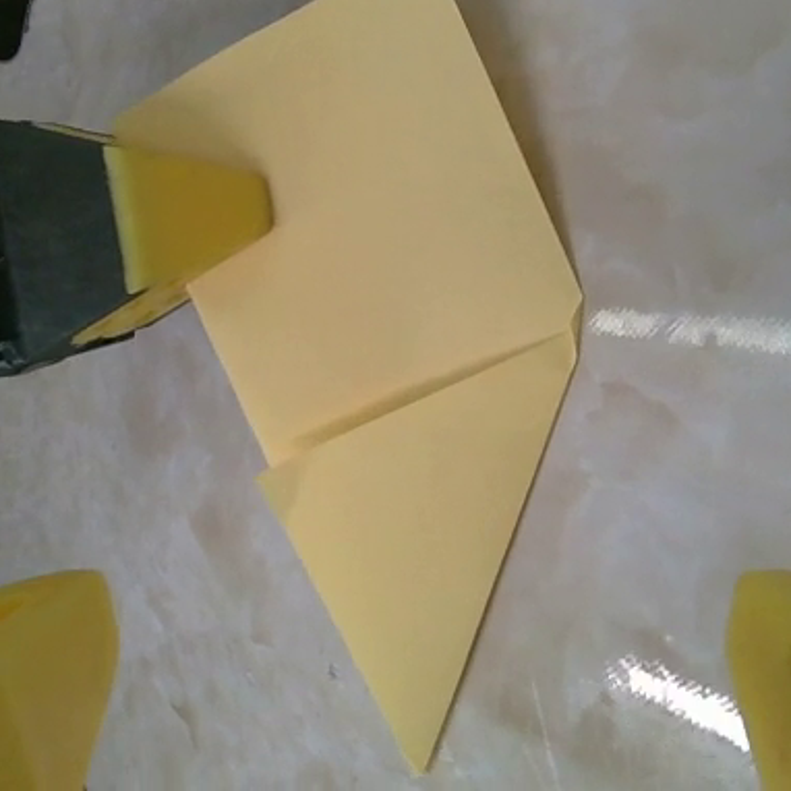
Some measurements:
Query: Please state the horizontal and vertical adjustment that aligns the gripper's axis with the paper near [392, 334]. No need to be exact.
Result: left by 1 cm / down by 2 cm
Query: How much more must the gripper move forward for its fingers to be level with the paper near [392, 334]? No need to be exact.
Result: 11 cm
